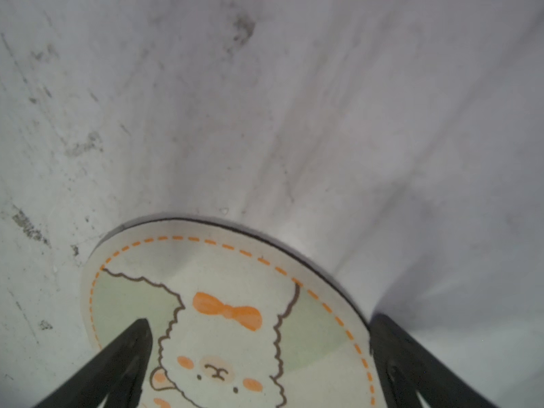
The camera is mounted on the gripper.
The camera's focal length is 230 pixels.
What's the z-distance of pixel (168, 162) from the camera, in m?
~0.090m
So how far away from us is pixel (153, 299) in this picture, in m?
~0.119m
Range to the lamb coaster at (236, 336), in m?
~0.114m
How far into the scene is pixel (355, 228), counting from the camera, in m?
~0.081m
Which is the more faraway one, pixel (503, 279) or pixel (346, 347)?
Pixel (346, 347)
